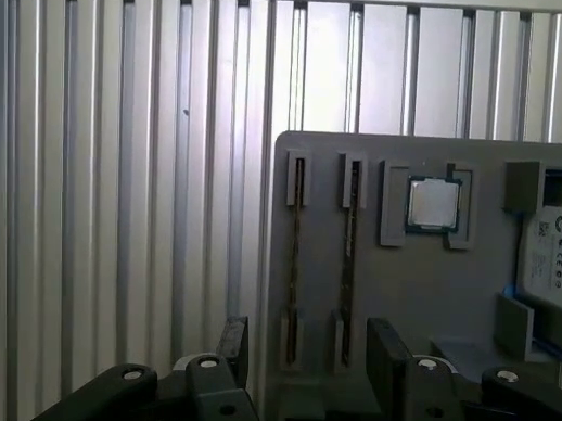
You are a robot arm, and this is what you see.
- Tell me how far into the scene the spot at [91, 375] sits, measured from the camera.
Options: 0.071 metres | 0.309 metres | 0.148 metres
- 0.309 metres
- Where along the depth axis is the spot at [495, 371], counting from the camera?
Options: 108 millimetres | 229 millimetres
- 108 millimetres
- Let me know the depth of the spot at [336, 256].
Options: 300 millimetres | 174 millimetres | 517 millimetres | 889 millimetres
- 300 millimetres
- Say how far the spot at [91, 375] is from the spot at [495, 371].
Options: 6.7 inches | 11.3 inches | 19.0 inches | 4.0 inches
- 11.3 inches
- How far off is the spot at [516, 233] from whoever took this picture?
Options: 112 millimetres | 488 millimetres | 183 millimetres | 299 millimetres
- 299 millimetres
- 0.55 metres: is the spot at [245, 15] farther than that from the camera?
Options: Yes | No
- No
